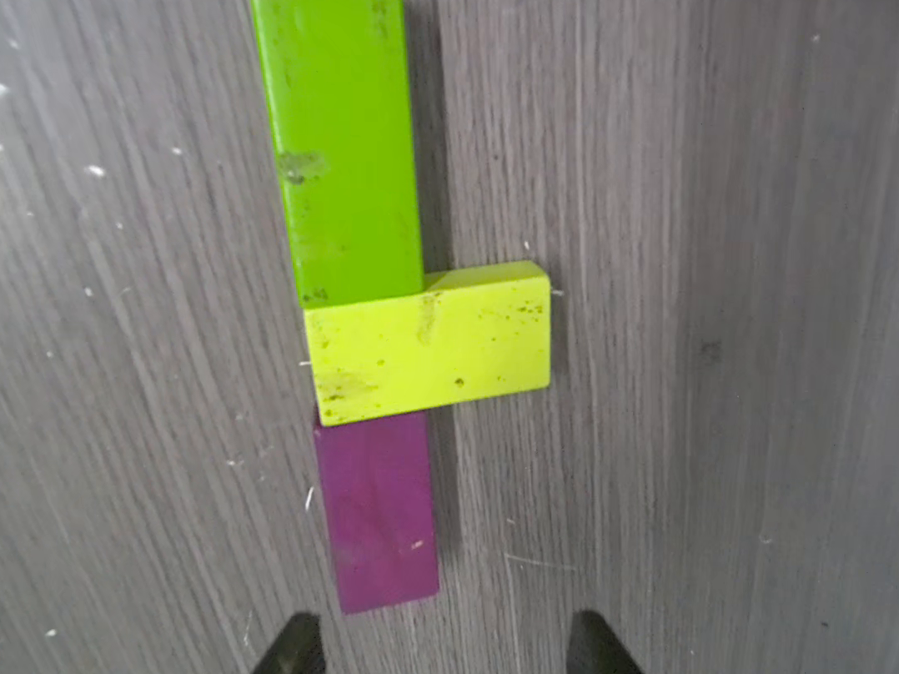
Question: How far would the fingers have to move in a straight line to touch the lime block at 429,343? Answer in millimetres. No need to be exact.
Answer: 61

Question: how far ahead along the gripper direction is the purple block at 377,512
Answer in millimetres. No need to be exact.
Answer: 50

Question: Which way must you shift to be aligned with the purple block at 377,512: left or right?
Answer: left

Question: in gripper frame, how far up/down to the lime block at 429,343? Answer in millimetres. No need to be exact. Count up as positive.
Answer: 22

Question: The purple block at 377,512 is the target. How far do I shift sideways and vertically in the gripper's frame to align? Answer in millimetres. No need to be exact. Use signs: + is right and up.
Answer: [-23, -22]

